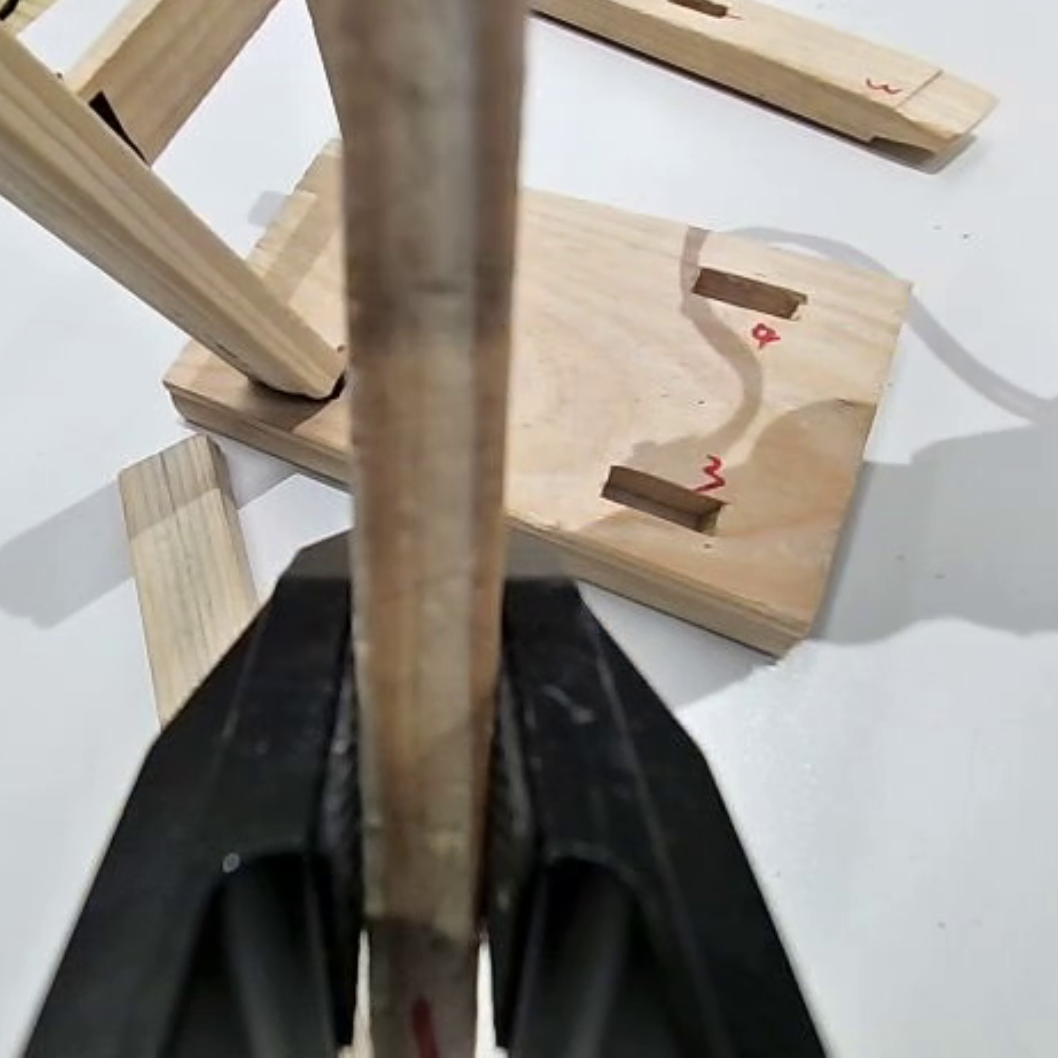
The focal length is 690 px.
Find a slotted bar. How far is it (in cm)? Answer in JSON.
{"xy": [765, 51], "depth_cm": 31.0}
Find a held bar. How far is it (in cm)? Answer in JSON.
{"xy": [428, 301], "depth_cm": 4.9}
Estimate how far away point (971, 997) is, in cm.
18.3
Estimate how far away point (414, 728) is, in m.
0.059
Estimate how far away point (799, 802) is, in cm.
20.6
